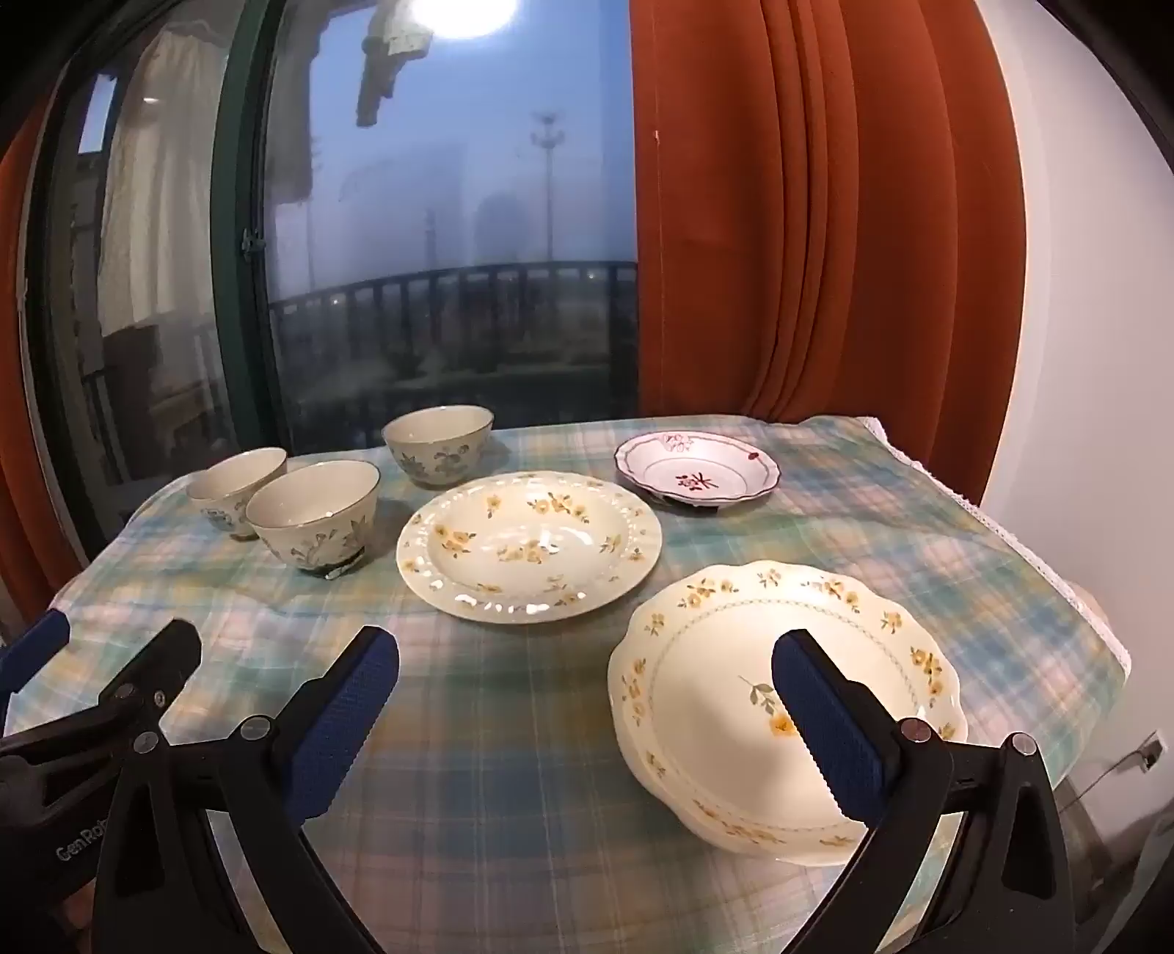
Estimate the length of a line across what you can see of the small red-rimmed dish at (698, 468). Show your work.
True span: about 17.1 cm
Edges: (615, 456), (778, 480)
Apparent span = sqrt((778 - 615)^2 + (480 - 456)^2) = 165 px
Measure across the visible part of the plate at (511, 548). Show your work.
True span: about 19.8 cm
Edges: (397, 554), (661, 540)
Apparent span = sqrt((661 - 397)^2 + (554 - 540)^2) = 264 px
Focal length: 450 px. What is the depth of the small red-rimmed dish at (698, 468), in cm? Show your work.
Distance from the camera = focal length * true span / apparent span = 450 * 17.1 / 165 = 46.6 cm
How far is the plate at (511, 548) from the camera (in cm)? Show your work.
Distance from the camera = focal length * true span / apparent span = 450 * 19.8 / 264 = 33.8 cm
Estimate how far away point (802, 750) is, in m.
0.197
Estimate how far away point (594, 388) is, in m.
0.794
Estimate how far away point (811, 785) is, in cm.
17.6
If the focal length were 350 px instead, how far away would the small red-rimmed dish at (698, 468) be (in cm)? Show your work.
Distance from the camera = focal length * true span / apparent span = 350 * 17.1 / 165 = 36.3 cm
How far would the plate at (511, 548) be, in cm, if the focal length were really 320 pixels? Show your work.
Distance from the camera = focal length * true span / apparent span = 320 * 19.8 / 264 = 24.0 cm
